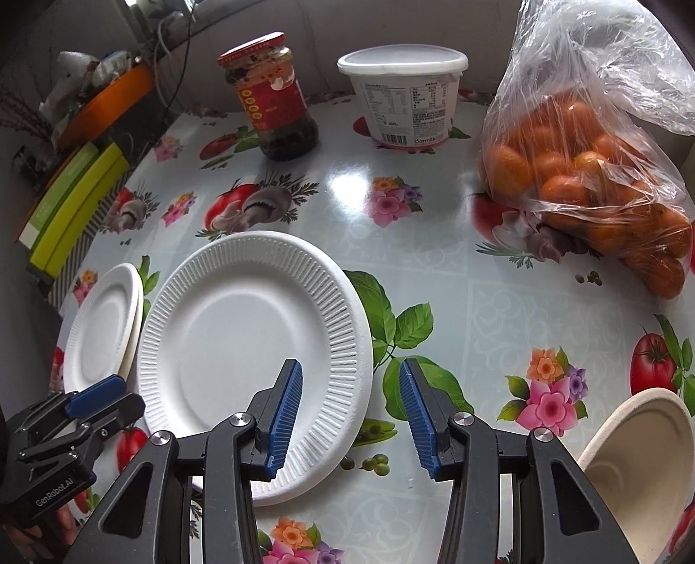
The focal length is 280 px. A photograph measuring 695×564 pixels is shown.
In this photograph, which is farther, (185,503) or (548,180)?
(548,180)

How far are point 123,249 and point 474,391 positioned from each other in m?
0.415

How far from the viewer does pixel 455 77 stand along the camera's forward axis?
0.168 metres

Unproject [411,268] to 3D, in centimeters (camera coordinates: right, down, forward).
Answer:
(4.1, -0.9, 17.3)

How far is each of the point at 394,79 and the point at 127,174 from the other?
533 millimetres

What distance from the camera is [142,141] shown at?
1.406 ft

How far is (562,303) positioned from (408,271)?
0.106 m

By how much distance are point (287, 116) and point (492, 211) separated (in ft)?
0.669

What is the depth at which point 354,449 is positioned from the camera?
12.5 centimetres

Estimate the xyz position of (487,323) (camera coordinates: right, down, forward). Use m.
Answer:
(0.081, 0.023, 0.143)

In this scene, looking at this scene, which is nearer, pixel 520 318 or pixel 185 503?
pixel 185 503

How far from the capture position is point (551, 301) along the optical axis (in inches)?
5.47

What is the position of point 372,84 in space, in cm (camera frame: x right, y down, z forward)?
(2.0, -16.4, 18.4)

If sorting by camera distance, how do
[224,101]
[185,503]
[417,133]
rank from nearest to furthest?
[185,503]
[417,133]
[224,101]

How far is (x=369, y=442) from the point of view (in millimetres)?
126

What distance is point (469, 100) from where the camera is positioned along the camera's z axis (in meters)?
0.283

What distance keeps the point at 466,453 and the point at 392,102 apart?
9.44 inches

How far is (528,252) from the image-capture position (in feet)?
0.523

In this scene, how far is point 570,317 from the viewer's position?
13.0cm

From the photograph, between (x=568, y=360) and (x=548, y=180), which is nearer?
(x=568, y=360)

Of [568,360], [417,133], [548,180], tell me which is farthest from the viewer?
[417,133]

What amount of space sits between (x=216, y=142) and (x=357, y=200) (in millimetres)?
304

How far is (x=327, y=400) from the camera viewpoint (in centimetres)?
13.2
